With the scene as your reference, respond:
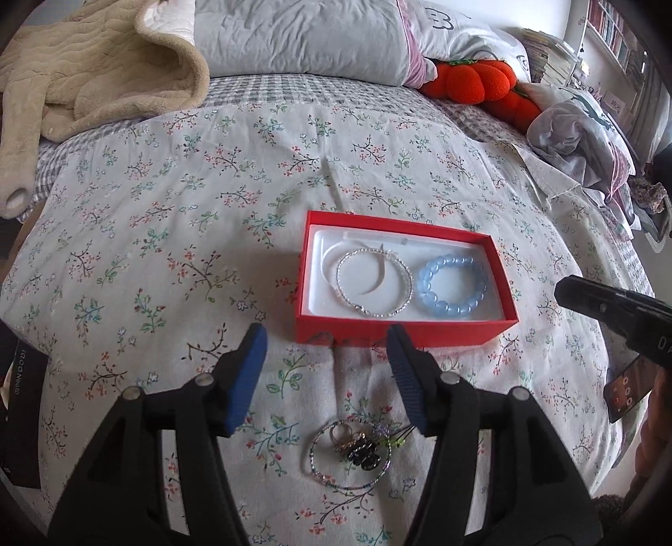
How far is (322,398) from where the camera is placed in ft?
0.580

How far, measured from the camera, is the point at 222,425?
0.058 m

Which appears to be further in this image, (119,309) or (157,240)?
(157,240)

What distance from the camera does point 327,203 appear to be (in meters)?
0.286

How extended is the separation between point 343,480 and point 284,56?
741 millimetres

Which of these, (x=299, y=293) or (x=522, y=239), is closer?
(x=299, y=293)

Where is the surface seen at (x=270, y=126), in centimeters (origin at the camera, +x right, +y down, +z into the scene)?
(-8.1, -20.6, 34.1)

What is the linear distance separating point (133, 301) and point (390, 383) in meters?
0.239

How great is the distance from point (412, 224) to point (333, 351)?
0.404ft

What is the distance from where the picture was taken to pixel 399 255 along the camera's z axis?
0.688 feet

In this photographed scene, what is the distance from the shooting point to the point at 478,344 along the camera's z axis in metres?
0.205

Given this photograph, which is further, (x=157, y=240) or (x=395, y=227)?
(x=157, y=240)

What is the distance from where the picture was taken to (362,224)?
0.694 ft

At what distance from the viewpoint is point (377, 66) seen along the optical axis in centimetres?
49.2

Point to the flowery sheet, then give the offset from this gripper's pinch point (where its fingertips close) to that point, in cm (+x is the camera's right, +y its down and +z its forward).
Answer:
[168,235], offset (-16.7, -6.6, 10.9)

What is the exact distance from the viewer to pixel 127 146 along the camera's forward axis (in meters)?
0.309

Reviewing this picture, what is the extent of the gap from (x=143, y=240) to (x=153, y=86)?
43.8cm

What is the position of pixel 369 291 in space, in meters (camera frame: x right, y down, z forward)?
(0.034, 0.020, 0.192)
